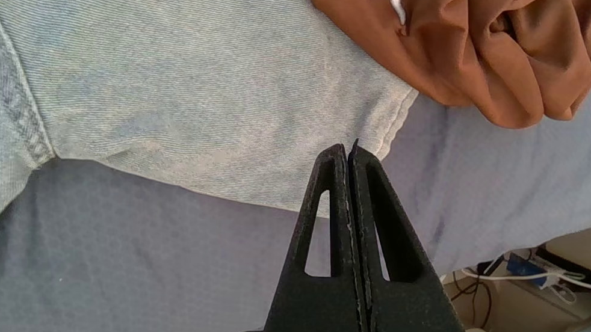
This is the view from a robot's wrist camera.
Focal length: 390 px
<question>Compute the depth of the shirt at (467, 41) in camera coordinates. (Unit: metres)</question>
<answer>Close to 0.261m.</answer>
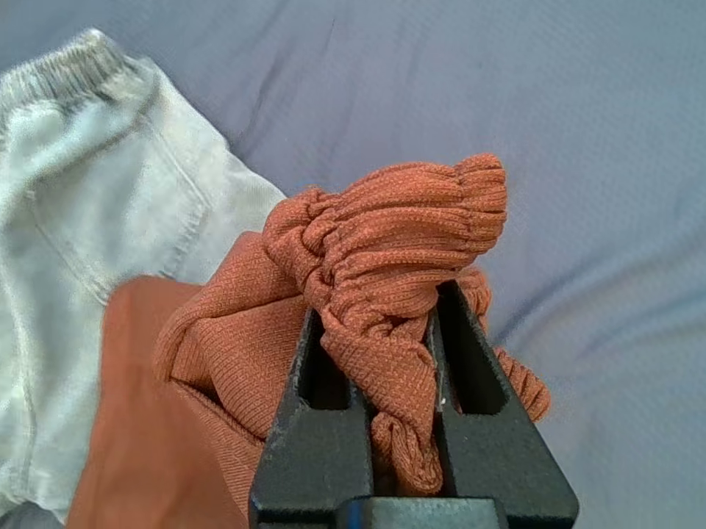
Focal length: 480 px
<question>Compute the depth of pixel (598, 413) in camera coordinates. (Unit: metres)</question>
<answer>Close to 0.372m.</answer>
